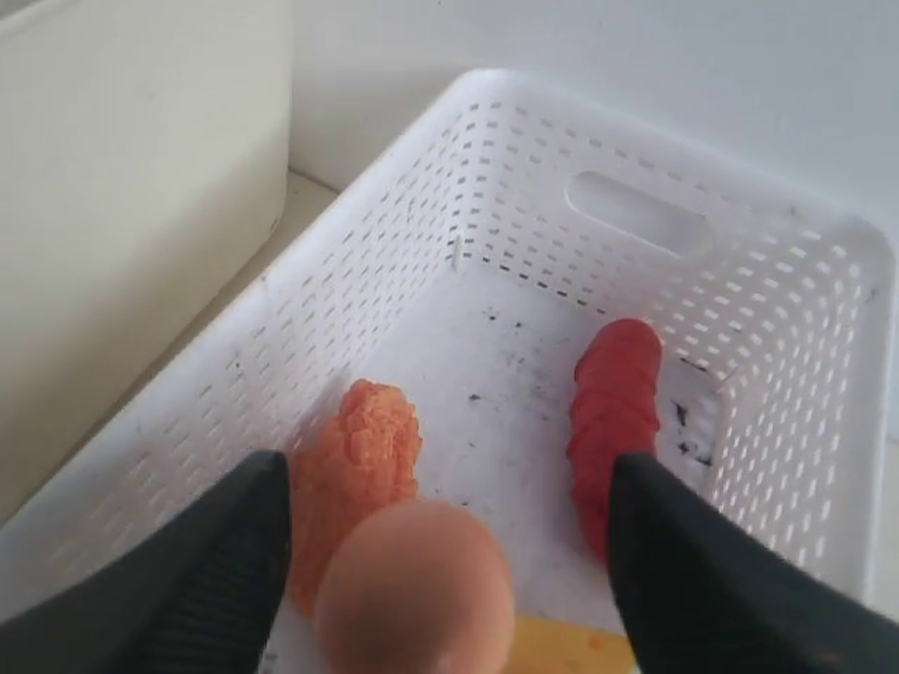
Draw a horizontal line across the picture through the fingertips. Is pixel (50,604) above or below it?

In the picture, pixel (50,604) is below the fingertips.

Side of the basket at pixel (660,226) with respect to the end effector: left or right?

Right.

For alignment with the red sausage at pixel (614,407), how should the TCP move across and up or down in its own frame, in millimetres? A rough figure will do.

It's 56 millimetres right and 38 millimetres down.

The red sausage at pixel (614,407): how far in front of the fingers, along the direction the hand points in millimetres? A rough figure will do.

The red sausage at pixel (614,407): 104 millimetres.

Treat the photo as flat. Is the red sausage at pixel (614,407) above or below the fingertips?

The red sausage at pixel (614,407) appears above the fingertips in the photo.

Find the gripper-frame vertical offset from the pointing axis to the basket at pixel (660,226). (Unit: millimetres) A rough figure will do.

15 millimetres up.

